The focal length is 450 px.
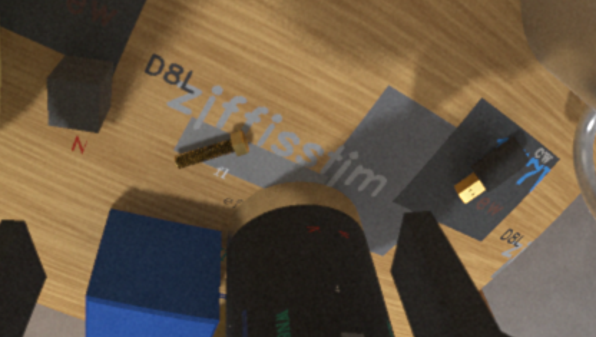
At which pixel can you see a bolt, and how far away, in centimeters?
(214, 149), 17.3 centimeters

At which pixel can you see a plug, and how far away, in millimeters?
(493, 169), 191 millimeters

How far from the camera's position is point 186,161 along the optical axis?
17.3 centimetres

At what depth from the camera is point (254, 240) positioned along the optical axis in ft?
0.574

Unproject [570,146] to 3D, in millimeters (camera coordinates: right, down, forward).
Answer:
(144, -10, 205)

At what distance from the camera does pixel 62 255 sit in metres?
0.209

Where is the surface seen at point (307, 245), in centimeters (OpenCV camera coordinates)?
(0.4, 2.9, 16.5)

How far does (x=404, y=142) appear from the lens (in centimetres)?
19.0

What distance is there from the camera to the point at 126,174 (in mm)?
182

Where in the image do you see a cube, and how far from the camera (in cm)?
(79,93), 13.6 cm

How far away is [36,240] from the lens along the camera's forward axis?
0.658ft

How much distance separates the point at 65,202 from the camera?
0.616 ft

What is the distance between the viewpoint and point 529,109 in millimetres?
187
